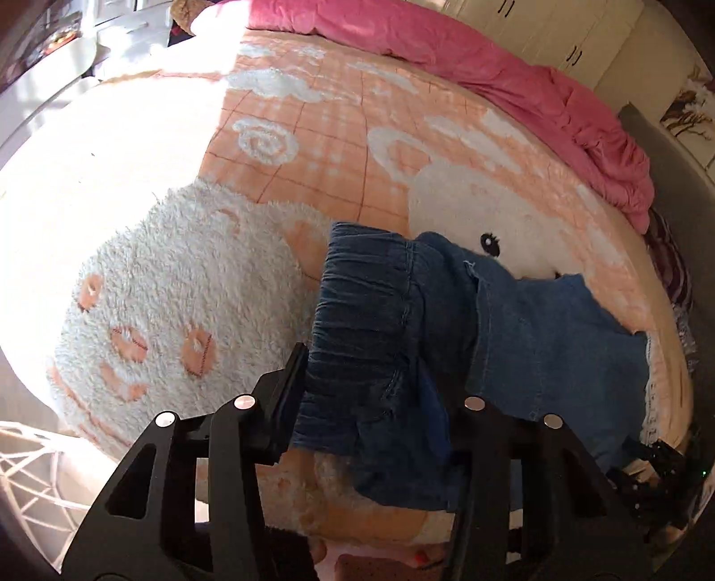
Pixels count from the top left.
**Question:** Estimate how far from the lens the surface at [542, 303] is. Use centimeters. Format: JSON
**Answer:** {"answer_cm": 18.8}

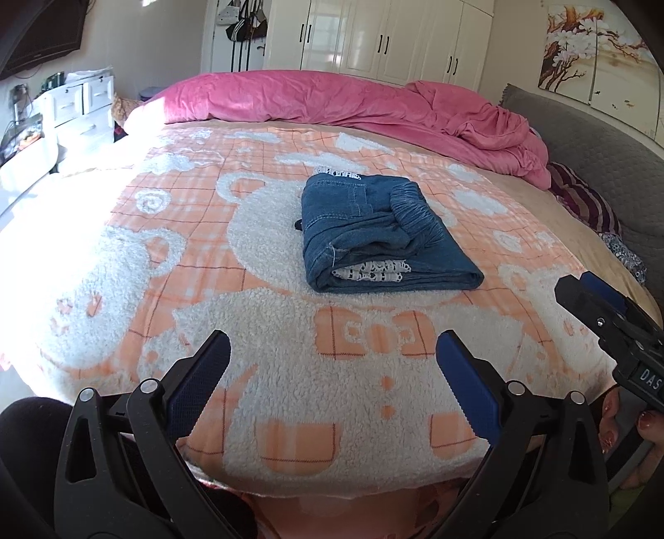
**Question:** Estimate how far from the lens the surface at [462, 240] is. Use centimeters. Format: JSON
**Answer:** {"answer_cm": 33.4}

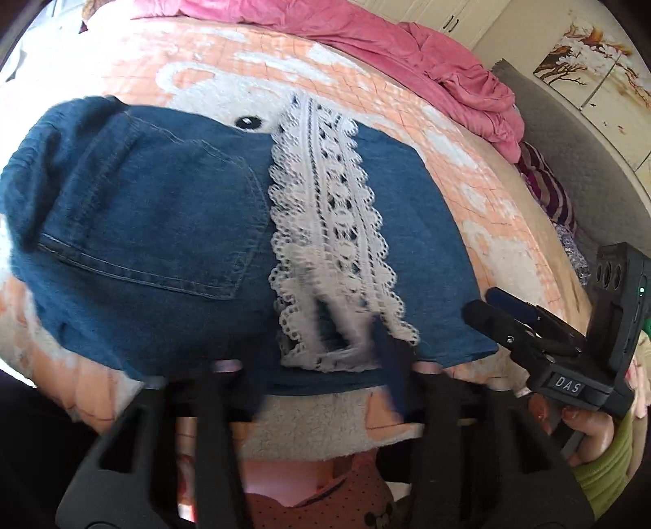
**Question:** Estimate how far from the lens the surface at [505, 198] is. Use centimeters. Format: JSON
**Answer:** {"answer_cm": 44.0}

